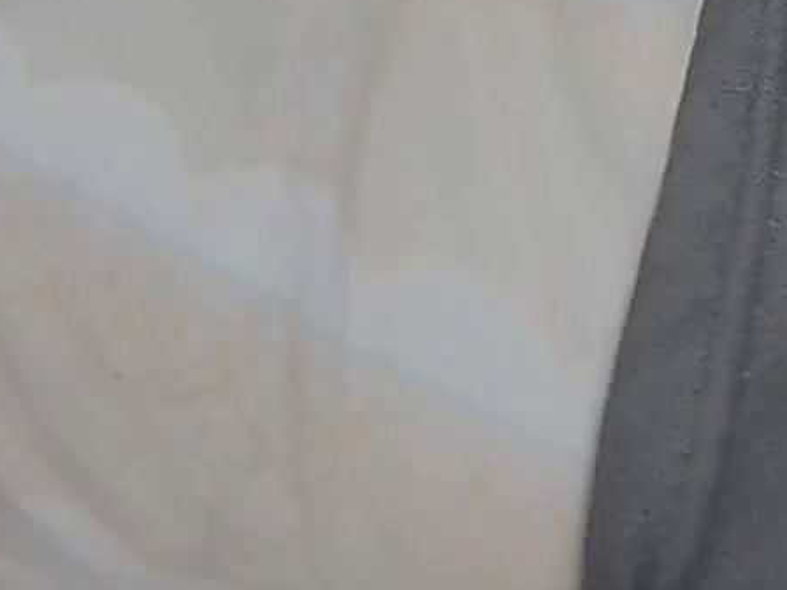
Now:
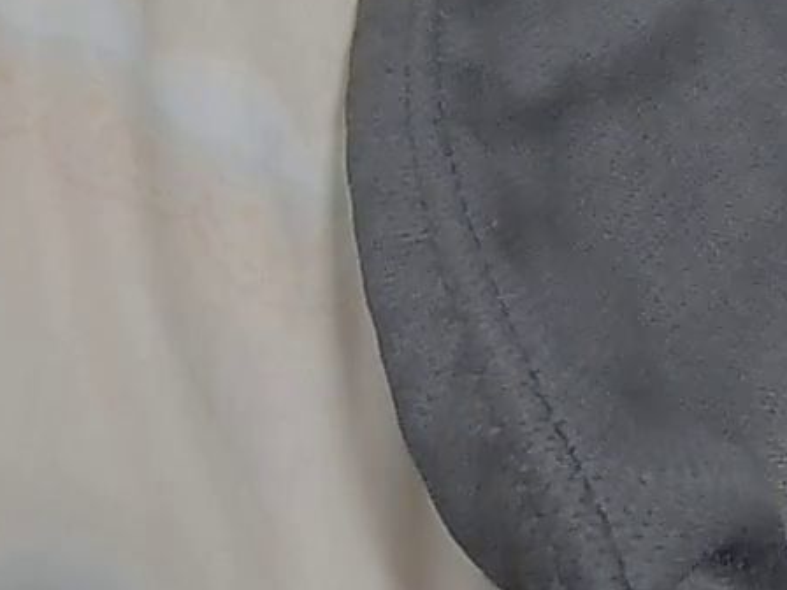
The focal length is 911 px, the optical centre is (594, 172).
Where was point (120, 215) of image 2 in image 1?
[533, 20]
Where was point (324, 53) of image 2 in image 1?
out of view
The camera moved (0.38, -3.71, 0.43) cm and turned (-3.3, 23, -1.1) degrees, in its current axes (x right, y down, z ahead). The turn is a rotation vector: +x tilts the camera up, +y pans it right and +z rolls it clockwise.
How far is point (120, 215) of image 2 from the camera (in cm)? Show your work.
Match in image 1: (533, 20)
Lens distortion: too large to triangulate
Depth by eye ≈ 11.7 cm
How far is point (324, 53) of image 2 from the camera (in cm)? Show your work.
Match in image 1: out of view, so can't triangulate
Depth by eye ≈ 15.2 cm
